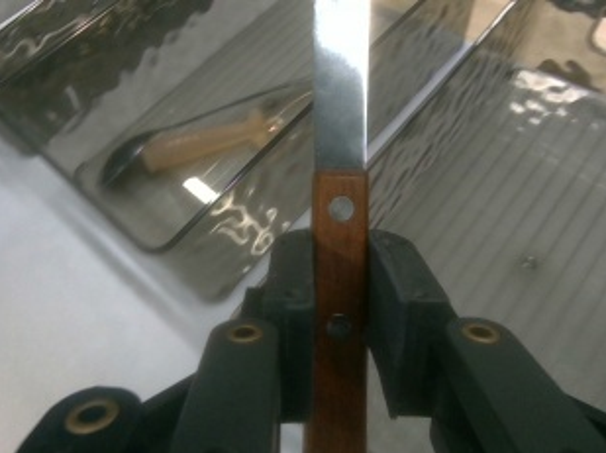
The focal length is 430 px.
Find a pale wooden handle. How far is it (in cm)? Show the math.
Location: (171, 150)
Edges: (142, 157), (265, 125)
Size in the image = √((265 - 142)² + (157 - 125)²) = 127 px
True size ≈ 8.2 cm
Depth = focal length × true size / size in the image = 430 × 8.2 / 127 = 27.8 cm
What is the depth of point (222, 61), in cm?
32.3
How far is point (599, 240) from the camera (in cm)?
22.7
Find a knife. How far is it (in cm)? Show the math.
Location: (334, 428)
Edges: (314, 235), (367, 235)
Size in the image = 367 - 314 = 53 px
True size ≈ 1.1 cm
Depth = focal length × true size / size in the image = 430 × 1.1 / 53 = 8.9 cm
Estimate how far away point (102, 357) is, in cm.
23.5
